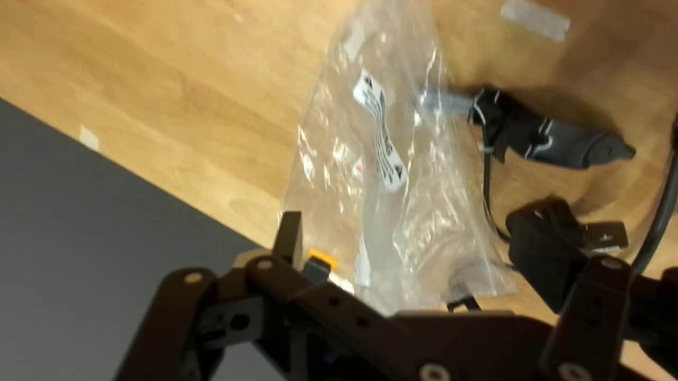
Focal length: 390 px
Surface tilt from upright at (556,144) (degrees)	80
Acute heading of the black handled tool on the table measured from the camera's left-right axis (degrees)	16
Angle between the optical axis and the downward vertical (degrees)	37
